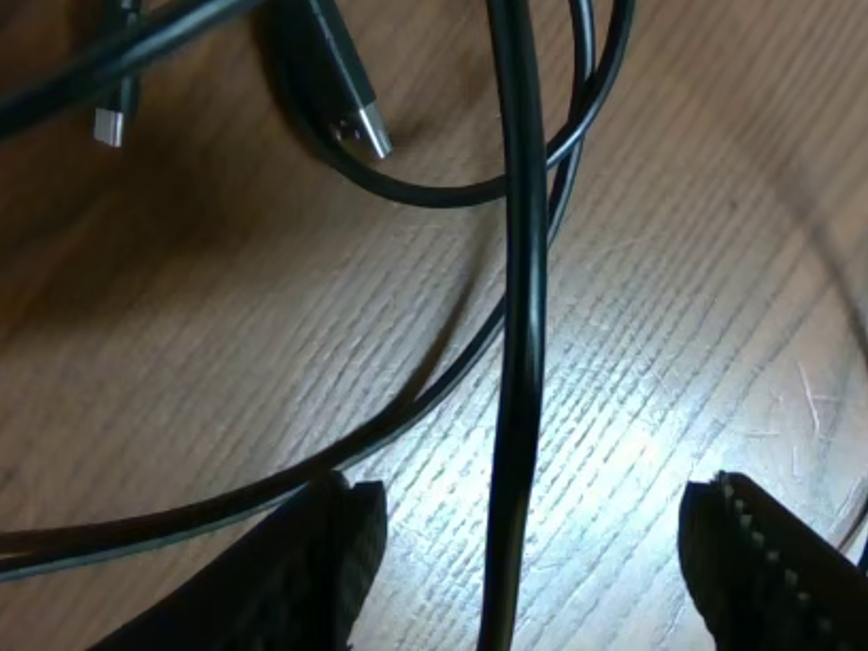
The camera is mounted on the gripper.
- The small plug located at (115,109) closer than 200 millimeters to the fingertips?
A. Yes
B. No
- A. Yes
